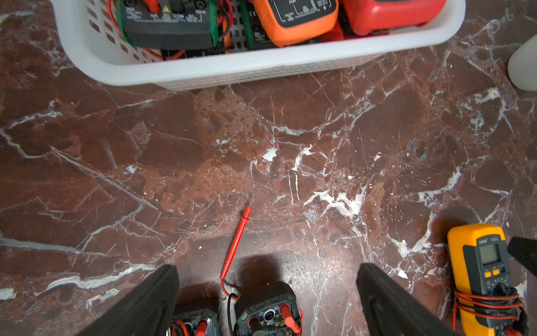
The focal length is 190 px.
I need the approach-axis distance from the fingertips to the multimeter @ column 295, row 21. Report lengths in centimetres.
15.7
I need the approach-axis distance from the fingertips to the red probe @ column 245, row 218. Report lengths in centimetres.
12.0
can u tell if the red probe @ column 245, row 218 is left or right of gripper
left
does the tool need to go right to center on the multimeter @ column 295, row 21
Yes
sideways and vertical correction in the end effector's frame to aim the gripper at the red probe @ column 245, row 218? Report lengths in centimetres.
left 2.7 / down 7.2
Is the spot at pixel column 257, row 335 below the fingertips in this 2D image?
Yes
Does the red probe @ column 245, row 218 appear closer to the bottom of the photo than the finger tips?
No
